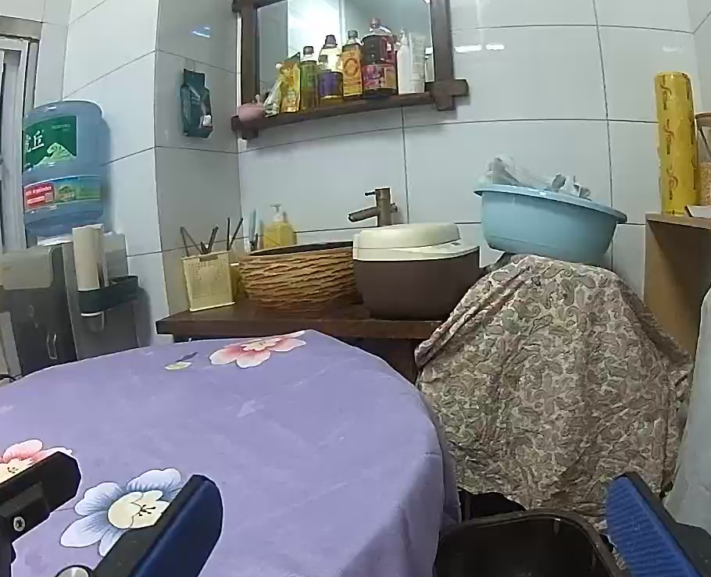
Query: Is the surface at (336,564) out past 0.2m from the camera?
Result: Yes.
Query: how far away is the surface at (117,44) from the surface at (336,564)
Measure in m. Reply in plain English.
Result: Estimated: 1.56m.
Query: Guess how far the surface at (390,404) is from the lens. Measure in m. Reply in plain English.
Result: Looks like 0.52m.
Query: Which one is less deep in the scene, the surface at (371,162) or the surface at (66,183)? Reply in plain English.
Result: Looks like the surface at (66,183).
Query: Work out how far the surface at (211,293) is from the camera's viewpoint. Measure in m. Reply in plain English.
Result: The camera is 1.34m from the surface at (211,293).
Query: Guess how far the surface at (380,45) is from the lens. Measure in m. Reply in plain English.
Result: The depth is 1.26m.
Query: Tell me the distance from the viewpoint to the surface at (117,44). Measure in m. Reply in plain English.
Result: It's 1.25m away.
